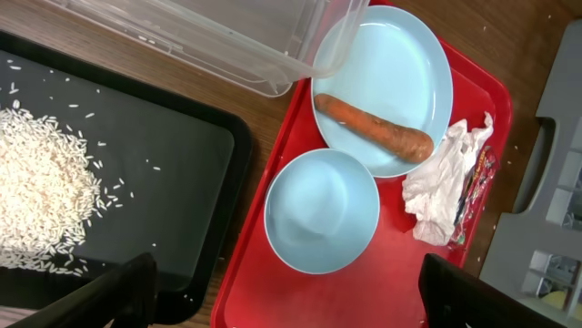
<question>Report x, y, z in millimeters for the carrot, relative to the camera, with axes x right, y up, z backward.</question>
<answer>(123, 25, -315)</answer>
